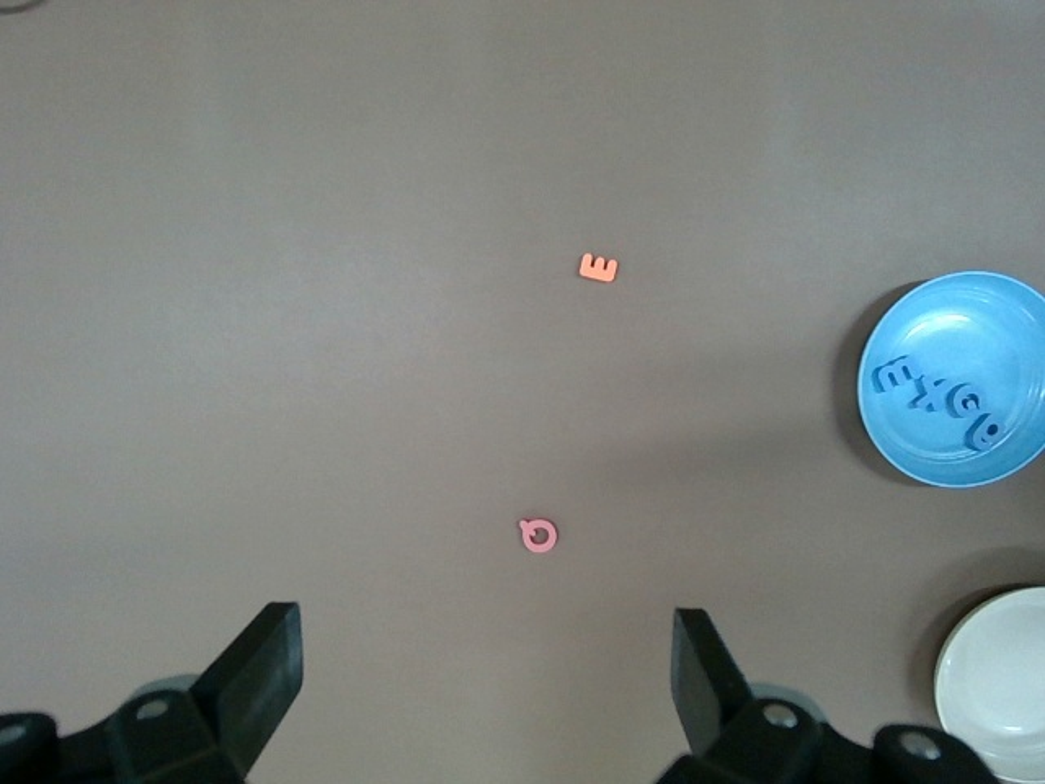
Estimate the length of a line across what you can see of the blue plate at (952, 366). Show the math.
Actual size: about 19.6 cm
Opposite edges: (951, 275), (951, 485)
Size in pixels = 485 - 275 = 210 px
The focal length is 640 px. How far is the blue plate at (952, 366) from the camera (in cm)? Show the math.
Distance from the camera = focal length * actual size / size in pixels = 640 * 19.6 / 210 = 59.7 cm
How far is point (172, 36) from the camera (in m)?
0.566
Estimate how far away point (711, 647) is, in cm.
12.7
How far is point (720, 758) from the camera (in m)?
0.093
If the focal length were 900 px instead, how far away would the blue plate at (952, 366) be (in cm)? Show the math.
Distance from the camera = focal length * actual size / size in pixels = 900 * 19.6 / 210 = 84.0 cm
